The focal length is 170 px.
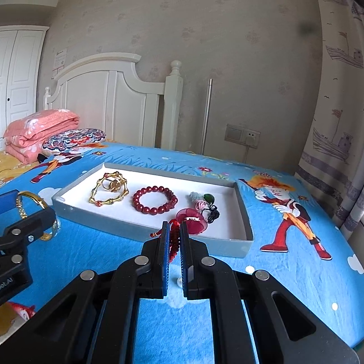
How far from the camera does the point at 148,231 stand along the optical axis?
0.201 m

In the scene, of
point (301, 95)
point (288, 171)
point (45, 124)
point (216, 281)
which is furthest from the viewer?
point (45, 124)

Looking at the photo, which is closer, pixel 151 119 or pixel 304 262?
pixel 304 262

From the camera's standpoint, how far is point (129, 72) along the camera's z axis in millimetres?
871

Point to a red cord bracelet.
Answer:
(173, 246)

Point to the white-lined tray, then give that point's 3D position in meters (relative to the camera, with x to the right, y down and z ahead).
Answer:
[106,227], at (-0.101, 0.061, 0.210)

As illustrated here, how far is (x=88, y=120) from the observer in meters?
1.111

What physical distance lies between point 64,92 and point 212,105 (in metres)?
1.309

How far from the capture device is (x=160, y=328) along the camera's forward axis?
11.4cm

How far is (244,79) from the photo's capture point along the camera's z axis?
2.357ft

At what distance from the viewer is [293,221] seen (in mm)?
293

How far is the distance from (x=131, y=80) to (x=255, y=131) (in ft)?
2.543

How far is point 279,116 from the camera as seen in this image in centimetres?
72.2

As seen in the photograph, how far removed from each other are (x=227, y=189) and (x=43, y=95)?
2.234m

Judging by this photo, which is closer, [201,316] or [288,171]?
[201,316]

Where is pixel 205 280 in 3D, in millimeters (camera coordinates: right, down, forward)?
(11, 43, 67)

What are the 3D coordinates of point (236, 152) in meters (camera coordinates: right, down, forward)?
(0.289, -0.154, 0.871)

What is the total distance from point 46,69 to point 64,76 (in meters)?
0.652

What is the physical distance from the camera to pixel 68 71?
101.8 cm
